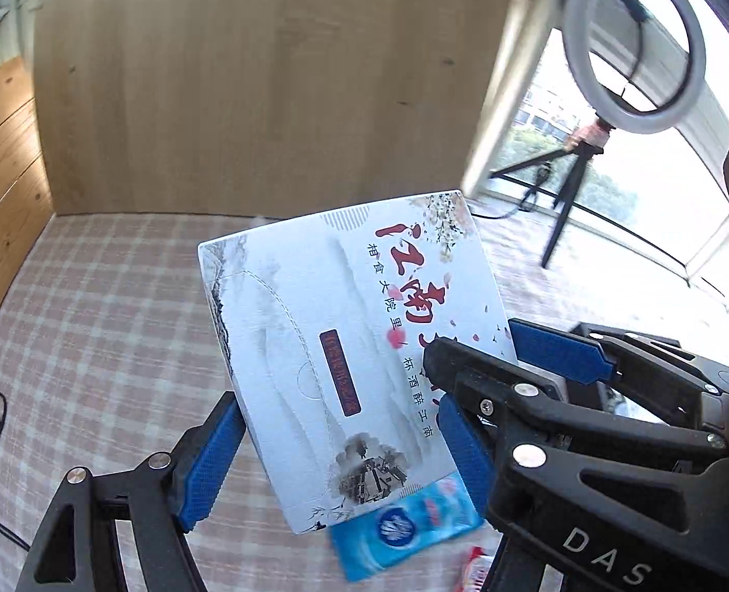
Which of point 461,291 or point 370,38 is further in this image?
point 370,38

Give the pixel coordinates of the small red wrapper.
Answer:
[473,574]

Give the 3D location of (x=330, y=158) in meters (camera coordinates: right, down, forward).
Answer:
(-0.032, -0.134, 0.287)

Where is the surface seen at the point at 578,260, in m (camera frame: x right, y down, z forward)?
(0.353, -0.061, 0.435)

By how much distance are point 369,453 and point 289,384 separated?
0.043 meters

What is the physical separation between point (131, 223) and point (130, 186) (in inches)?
1.87

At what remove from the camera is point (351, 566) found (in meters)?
0.170

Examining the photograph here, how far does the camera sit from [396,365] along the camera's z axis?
4.92 inches

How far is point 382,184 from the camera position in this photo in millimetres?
316

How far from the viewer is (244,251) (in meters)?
0.115

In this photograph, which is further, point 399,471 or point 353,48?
point 353,48

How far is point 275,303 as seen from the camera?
0.377ft

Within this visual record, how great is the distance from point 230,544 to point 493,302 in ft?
0.789

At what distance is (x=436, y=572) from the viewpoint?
6.66 inches

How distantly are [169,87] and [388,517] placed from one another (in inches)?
15.95

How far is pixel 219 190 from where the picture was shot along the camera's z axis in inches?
11.95

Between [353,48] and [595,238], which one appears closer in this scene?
[353,48]

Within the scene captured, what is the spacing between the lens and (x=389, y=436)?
11.9 cm
